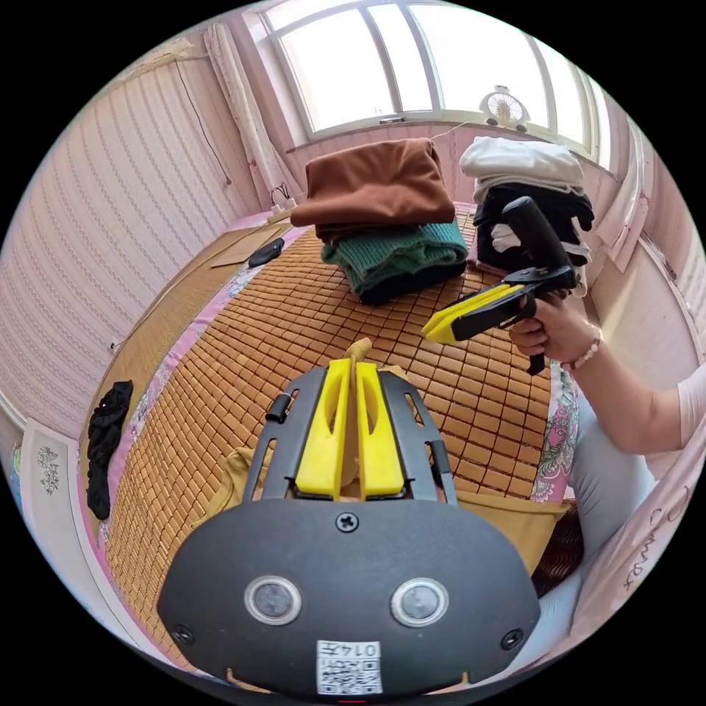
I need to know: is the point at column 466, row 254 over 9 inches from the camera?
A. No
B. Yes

B. Yes

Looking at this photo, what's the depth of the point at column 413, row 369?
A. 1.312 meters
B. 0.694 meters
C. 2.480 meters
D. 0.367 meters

D. 0.367 meters

